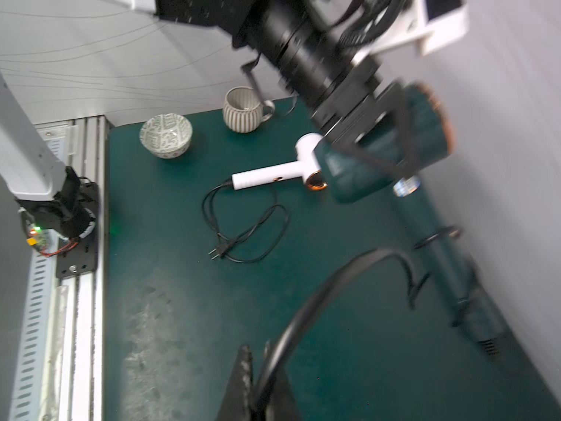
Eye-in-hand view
Judging from the image, how far is the mug seen at column 243, row 108 from the patterned bowl seen at column 167, row 130, in centimeters? -> about 20.7 centimetres
Give your best guess for how wide the patterned bowl is. In centimeters, please. -> about 11.6 centimetres
Need depth of the mug from the camera. In centimeters, please. -> about 67.1 centimetres
